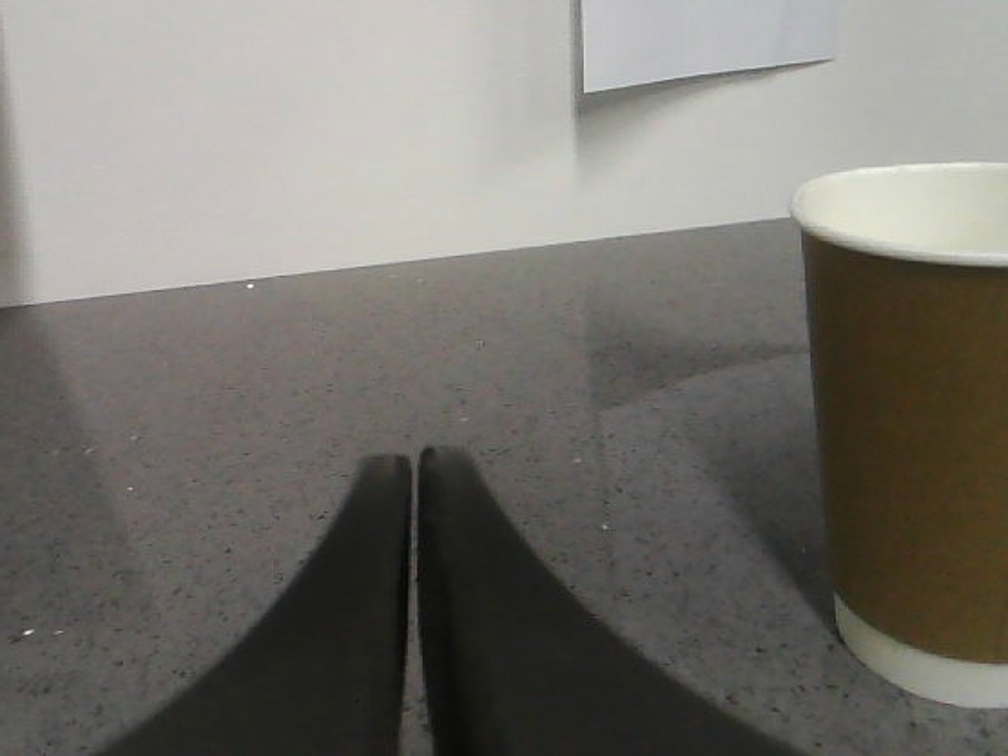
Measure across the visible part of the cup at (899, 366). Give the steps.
True size ≈ 14.6 cm
Endpoints: (899, 165), (899, 688)
Apparent size = 688 - 165 = 523 px
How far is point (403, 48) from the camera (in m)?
0.637
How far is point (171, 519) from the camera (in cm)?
35.1
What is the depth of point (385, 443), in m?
0.395
